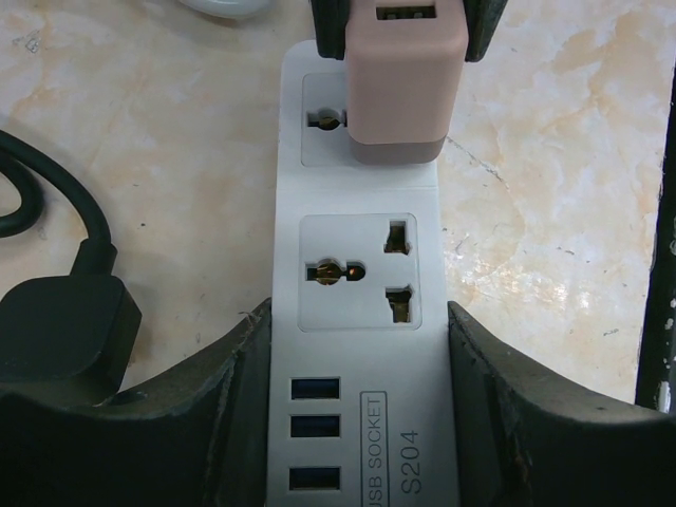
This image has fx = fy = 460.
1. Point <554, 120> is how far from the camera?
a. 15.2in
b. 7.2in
b.
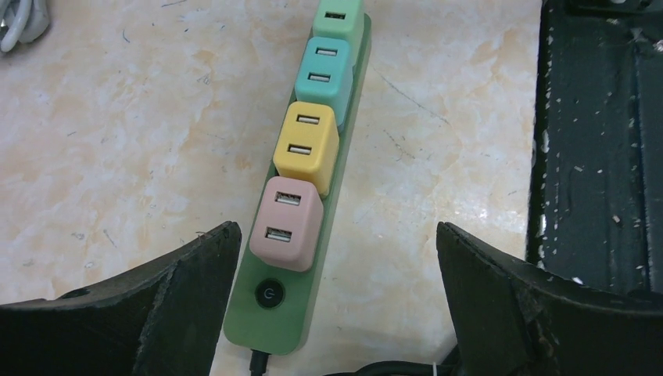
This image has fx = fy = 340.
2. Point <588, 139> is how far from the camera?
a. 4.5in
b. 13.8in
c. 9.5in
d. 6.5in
c.
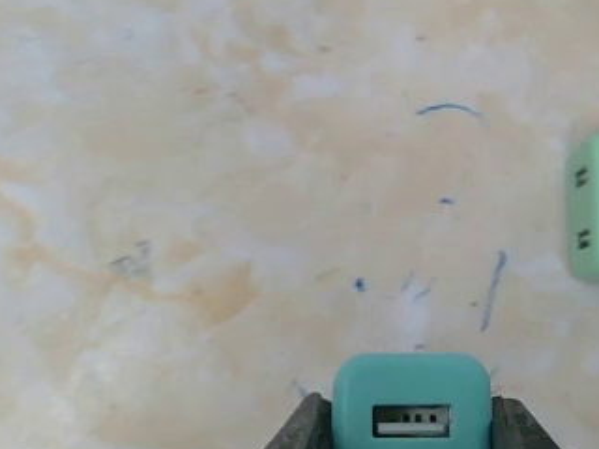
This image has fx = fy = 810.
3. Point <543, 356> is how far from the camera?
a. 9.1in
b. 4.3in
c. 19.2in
a.
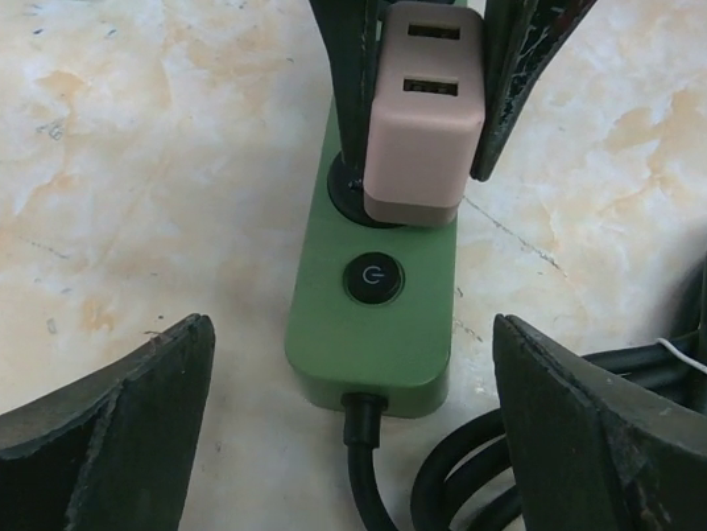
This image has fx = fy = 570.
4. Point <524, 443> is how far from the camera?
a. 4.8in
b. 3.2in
a.
